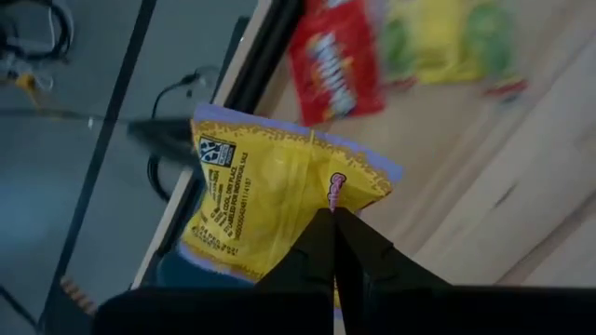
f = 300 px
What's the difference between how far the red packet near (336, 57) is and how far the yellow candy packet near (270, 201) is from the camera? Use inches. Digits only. 4.8
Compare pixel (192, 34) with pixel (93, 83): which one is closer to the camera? pixel (192, 34)
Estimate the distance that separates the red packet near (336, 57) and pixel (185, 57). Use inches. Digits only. 46.3
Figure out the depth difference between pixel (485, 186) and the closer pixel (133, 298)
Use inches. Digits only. 7.1
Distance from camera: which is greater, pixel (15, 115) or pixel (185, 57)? pixel (15, 115)
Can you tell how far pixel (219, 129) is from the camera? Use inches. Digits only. 4.1
